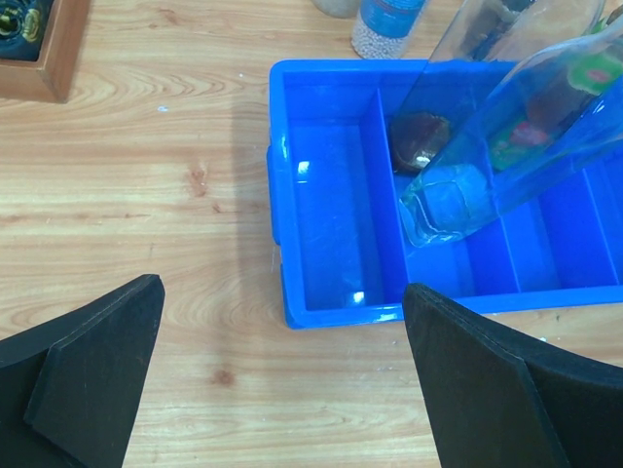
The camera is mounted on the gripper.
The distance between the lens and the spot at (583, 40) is 192 millimetres.
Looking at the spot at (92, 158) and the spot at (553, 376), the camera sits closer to the spot at (553, 376).
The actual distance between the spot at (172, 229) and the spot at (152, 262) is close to 33 millimetres.
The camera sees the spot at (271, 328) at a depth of 344 millimetres.
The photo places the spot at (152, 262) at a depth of 343 millimetres.
